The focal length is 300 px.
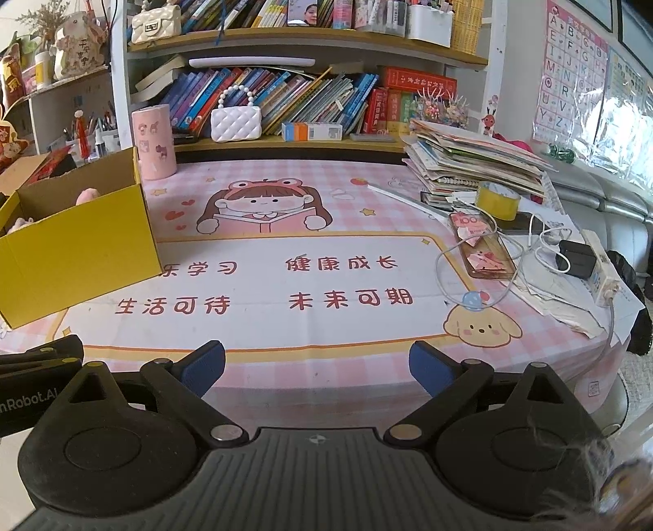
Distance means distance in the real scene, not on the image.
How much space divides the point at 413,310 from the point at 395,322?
29mm

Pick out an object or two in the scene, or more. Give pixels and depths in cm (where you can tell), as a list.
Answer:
- yellow tape roll (498, 200): 46.0 cm
- white quilted purse (236, 123): 65.6 cm
- power strip (600, 266)
- pink cylinder (154, 141): 53.9 cm
- pink toys (86, 195): 33.2 cm

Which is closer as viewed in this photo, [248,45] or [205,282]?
[205,282]

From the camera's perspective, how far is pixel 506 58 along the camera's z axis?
30.45 inches

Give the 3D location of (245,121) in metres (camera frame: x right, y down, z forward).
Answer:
(-0.169, -0.359, 0.659)

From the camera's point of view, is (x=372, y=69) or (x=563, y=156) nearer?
(x=372, y=69)

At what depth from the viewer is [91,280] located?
28.3 centimetres

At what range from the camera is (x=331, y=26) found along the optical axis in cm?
55.9

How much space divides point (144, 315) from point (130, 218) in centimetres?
10.5

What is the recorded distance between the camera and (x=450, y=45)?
561 millimetres

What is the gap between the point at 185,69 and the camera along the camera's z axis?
61.2 centimetres

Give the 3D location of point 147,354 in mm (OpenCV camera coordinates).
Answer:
(-158, 78, 247)

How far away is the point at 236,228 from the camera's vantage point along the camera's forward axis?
1.403 ft

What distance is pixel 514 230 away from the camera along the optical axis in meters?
0.44

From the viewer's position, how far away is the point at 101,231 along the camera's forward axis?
0.26m

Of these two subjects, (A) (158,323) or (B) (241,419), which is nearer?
(B) (241,419)

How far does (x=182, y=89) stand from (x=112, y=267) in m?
0.59

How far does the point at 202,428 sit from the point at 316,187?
54.3cm
